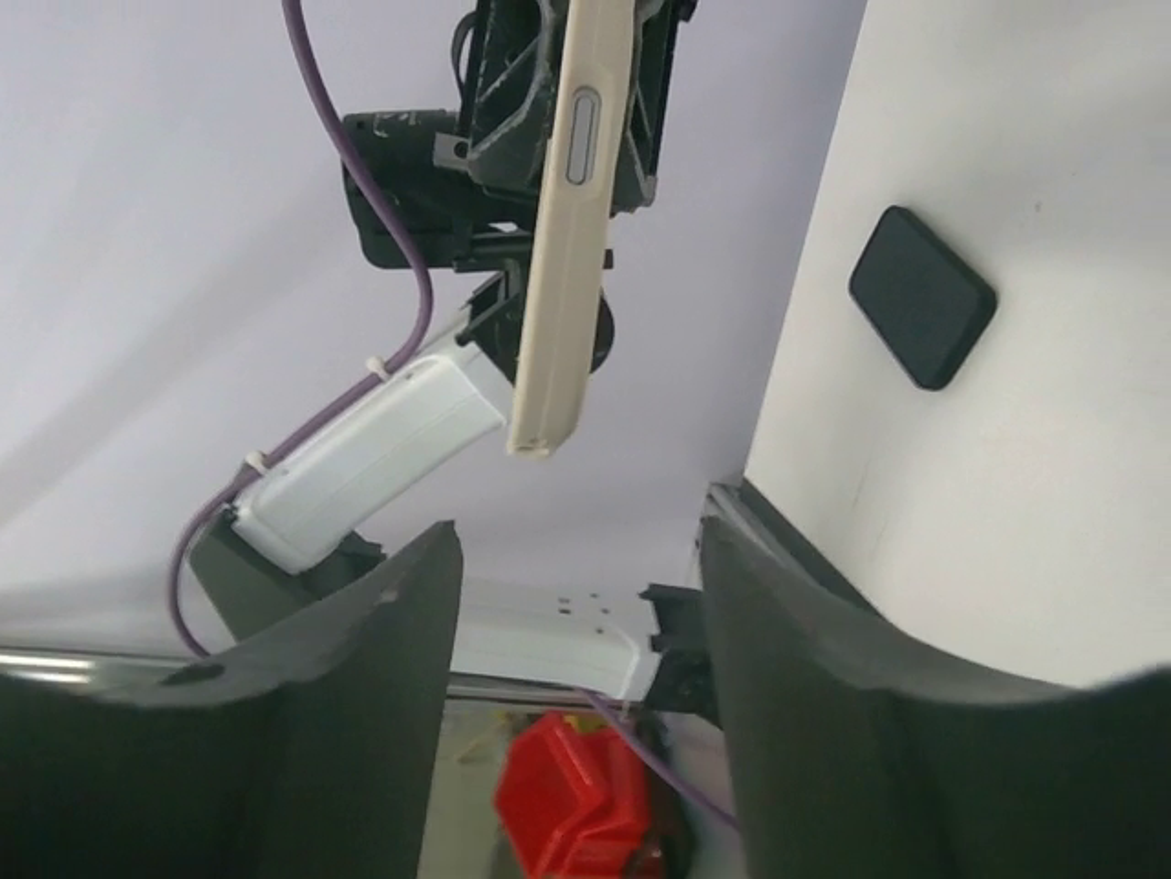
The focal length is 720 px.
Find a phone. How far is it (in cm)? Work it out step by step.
Pixel: (928, 306)
Endpoints: (880, 335), (955, 255)
Size in pixels = √((955 - 880)² + (335 - 255)²) = 110 px
Actual size ≈ 7.5 cm
Distance from the camera = focal length × actual size / size in pixels = 720 × 7.5 / 110 = 49.1 cm
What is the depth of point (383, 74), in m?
0.650
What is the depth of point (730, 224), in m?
0.741
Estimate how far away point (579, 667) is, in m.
0.478
